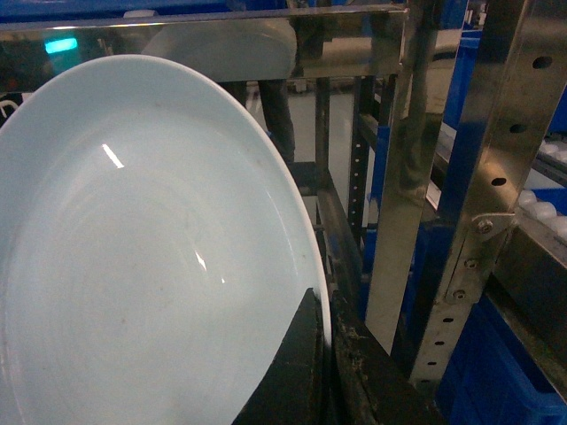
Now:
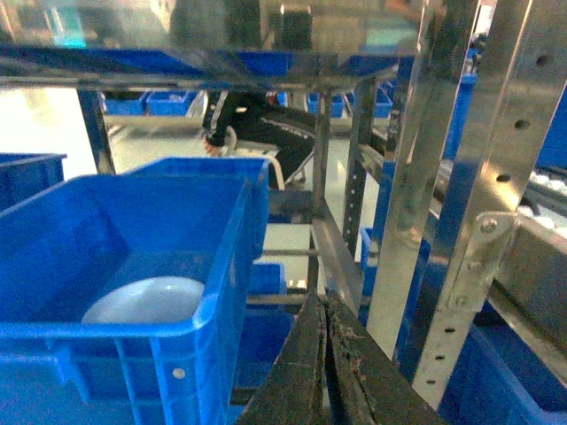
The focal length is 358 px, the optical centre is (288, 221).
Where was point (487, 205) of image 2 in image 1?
[483, 205]
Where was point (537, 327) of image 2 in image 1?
[531, 325]
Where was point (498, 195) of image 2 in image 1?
[494, 195]
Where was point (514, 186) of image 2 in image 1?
[512, 184]
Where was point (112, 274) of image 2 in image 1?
hidden
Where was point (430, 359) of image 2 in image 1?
[430, 345]
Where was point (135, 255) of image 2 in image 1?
hidden
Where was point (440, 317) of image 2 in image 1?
[438, 309]
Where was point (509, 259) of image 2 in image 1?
[506, 257]
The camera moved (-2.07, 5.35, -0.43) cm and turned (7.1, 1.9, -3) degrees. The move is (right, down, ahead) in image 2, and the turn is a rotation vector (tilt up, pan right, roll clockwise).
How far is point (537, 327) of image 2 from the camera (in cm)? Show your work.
In image 1: (531, 325)
Lens distortion: small
With the camera's turn undone = (531, 325) rotated by (-7.1, -1.9, 3) degrees = (518, 385)
Disparity in y = 385 - 327 = 58 px
Pixels from centre = 385 - 221 = 164 px
Depth = (focal length · move down - pixels from centre · move ahead) / disparity = (358 · 5.35 - 164 · (-0.43)) / 58 = (1915.3 - (-70.52)) / 58 = 1985.82 / 58 = 34.2 cm
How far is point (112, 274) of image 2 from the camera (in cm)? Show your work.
In image 1: hidden, so can't triangulate
Estimated depth ≈ 65.0 cm
